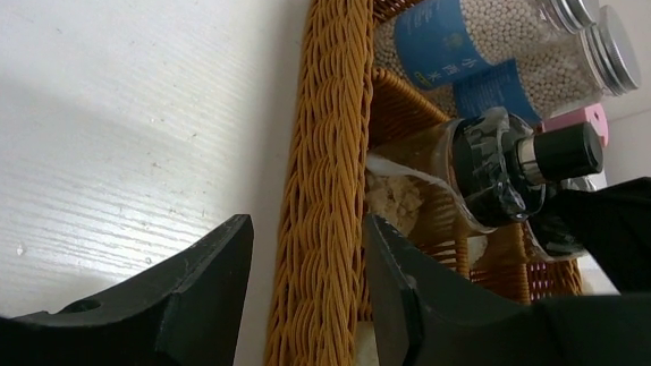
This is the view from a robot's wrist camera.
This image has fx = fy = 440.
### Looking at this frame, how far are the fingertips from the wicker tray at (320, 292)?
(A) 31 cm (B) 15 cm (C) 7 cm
C

